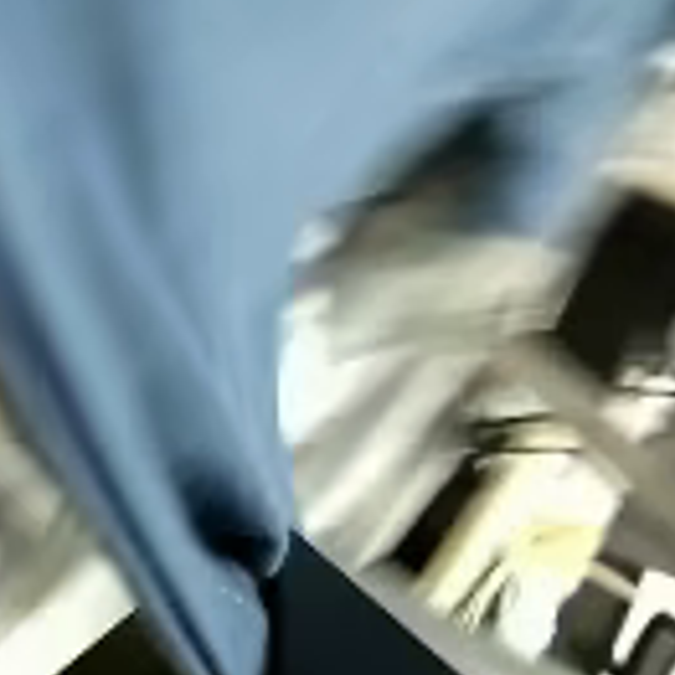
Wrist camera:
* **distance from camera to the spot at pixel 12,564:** 13.8 in.
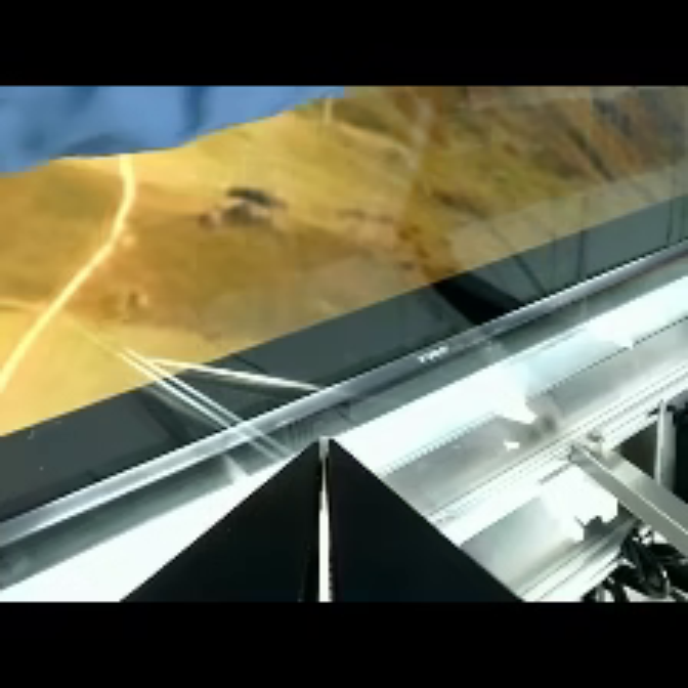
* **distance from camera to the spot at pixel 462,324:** 20.5 in.
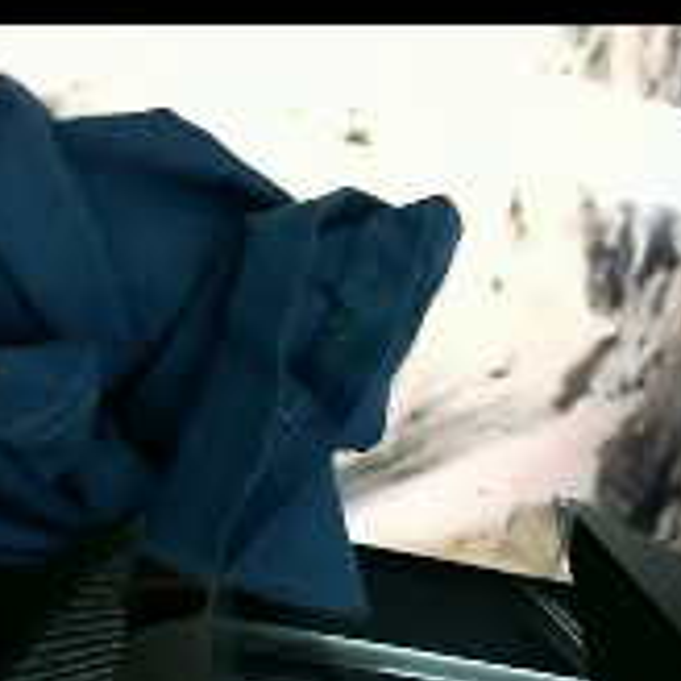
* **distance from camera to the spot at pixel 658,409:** 16.2 in.
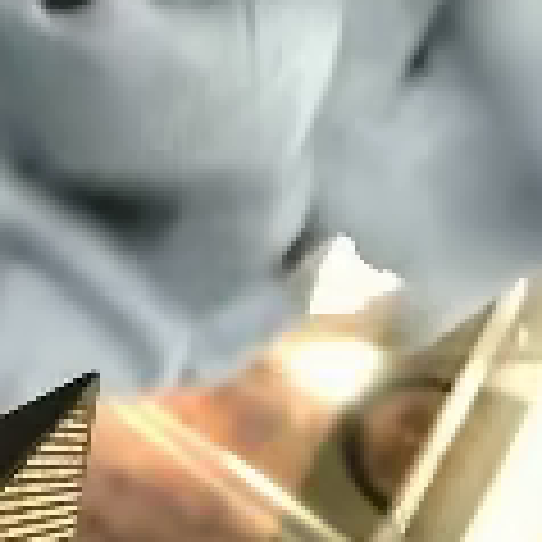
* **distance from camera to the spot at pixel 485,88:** 13.5 in.
